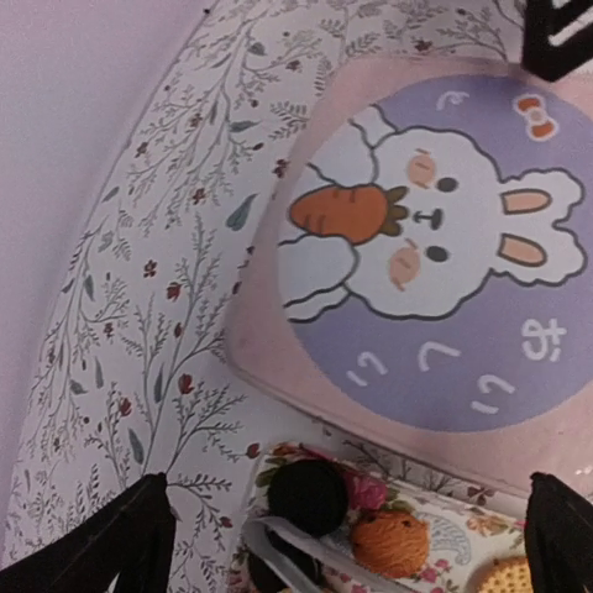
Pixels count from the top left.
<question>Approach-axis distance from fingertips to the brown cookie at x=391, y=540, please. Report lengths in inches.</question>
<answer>approximately 2.2 inches</answer>
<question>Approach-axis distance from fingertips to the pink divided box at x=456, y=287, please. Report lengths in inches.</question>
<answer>approximately 3.3 inches</answer>
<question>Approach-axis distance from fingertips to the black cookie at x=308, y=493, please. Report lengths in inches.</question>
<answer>approximately 3.2 inches</answer>
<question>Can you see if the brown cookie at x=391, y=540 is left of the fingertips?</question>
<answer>no</answer>
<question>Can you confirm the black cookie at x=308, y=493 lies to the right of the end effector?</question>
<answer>no</answer>
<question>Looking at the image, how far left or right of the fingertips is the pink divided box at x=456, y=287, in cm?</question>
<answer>right: 4.2 centimetres</answer>
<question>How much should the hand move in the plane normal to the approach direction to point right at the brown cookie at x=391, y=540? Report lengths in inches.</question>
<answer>right: 0.9 inches, down: 4.5 inches</answer>
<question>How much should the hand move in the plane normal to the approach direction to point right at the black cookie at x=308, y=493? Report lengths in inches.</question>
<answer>left: 0.9 inches, down: 4.1 inches</answer>
